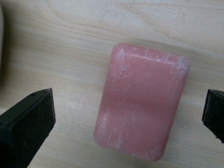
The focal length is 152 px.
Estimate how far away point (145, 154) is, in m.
0.105
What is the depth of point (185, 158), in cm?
13.1
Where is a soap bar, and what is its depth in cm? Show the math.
Location: (141, 101)
Edge pixels: (124, 151), (153, 50)
Span in pixels = √((153 - 124)² + (151 - 50)²) = 105 px
Real span ≈ 7.3 cm
Depth = focal length × real span / span in pixels = 152 × 7.3 / 105 = 10.6 cm
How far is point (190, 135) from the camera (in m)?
0.129
